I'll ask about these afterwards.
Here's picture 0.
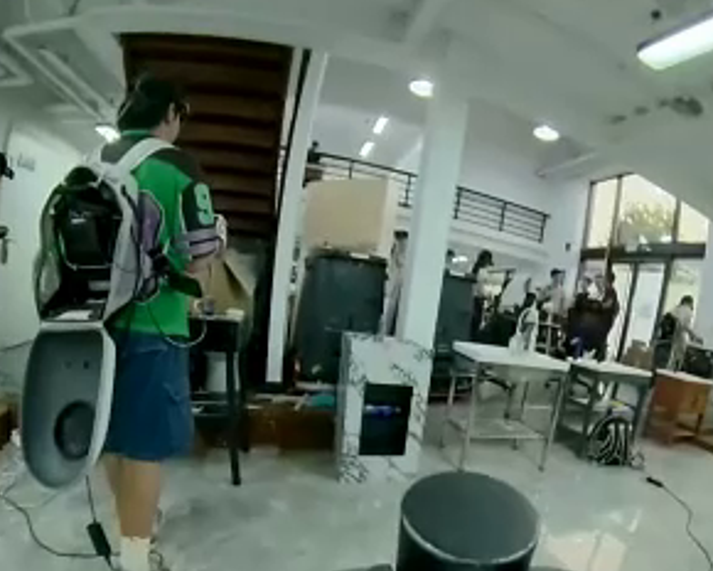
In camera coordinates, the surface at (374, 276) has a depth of two hundred sixty-nine centimetres.
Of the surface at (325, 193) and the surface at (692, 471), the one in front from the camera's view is the surface at (692, 471).
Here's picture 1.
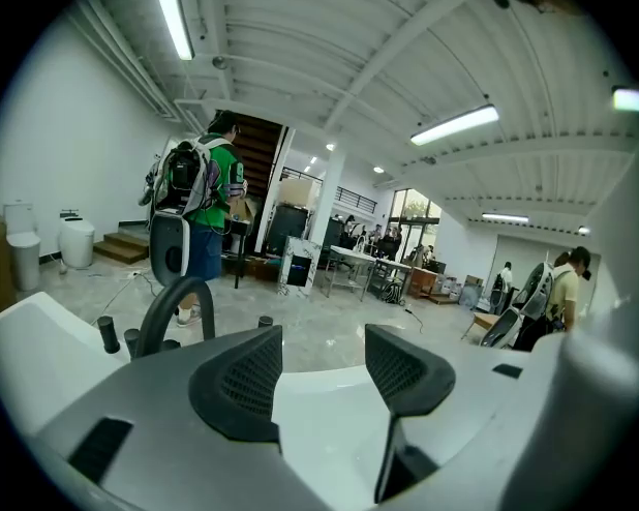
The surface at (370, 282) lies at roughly three hundred thirty-seven centimetres from the camera.
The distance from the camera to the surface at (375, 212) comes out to five hundred forty-nine centimetres.
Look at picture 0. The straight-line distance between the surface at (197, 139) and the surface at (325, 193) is one hundred forty centimetres.
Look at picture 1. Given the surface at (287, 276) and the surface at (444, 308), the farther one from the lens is the surface at (444, 308).
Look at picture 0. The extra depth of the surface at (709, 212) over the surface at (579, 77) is sixty-five centimetres.
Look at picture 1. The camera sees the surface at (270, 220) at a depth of two hundred seventy-five centimetres.
